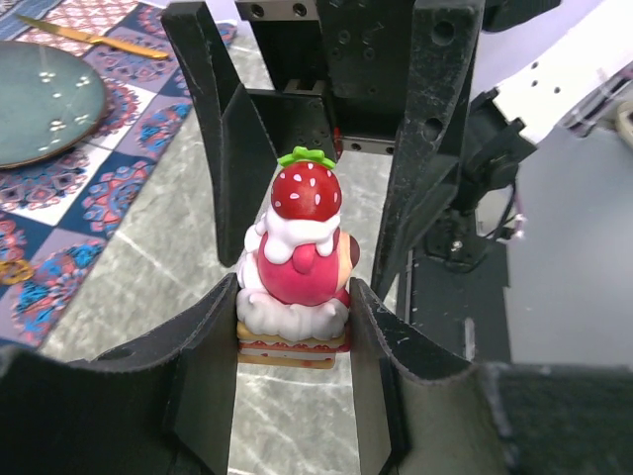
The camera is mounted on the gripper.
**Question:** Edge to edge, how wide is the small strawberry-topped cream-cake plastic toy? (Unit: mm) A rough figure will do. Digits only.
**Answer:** 37

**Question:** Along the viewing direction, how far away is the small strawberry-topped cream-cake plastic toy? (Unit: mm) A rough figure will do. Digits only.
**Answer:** 113

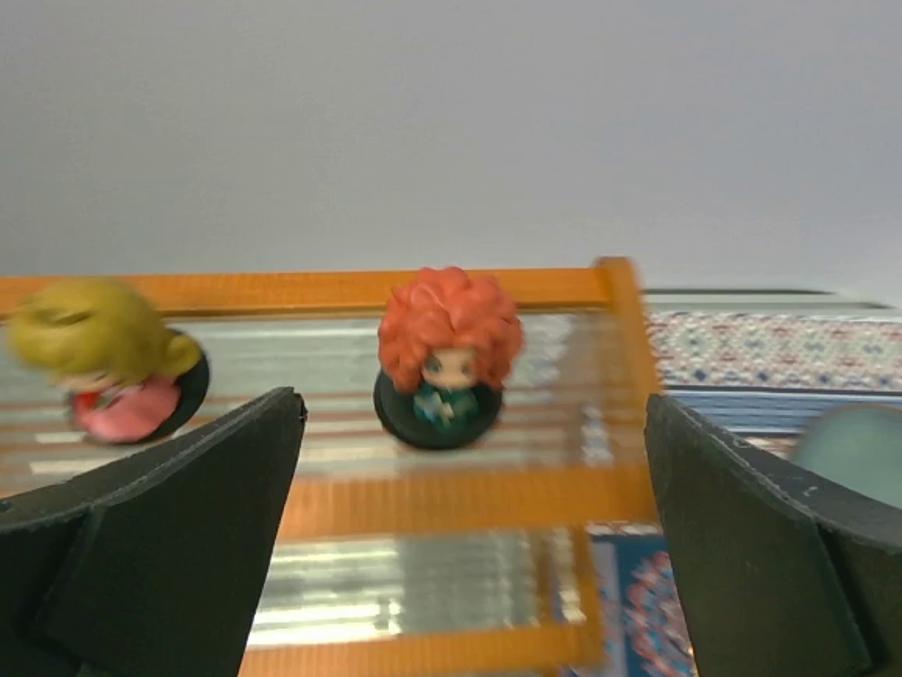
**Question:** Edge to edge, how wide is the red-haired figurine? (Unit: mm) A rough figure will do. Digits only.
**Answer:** 42

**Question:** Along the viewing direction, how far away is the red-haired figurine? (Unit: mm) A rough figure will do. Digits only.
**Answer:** 178

